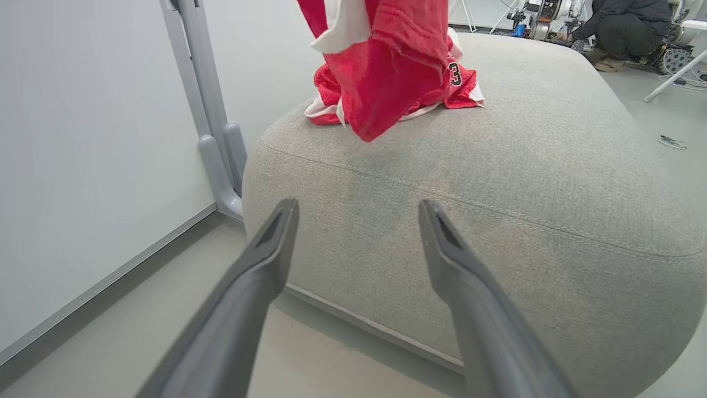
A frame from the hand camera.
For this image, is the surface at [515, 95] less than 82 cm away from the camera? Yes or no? Yes.
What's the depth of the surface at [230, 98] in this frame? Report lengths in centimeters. ~69.0 cm.
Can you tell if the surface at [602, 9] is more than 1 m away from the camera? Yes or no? Yes.
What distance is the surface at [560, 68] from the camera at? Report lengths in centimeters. ~62.3 cm.
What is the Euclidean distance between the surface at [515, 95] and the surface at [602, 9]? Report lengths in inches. ~100.4 in.
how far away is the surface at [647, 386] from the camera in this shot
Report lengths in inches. ~11.2 in.
